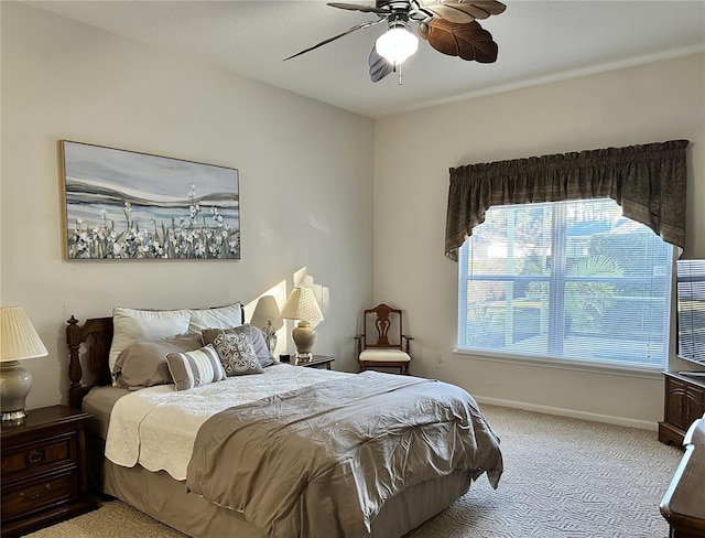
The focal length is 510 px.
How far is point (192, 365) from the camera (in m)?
3.152
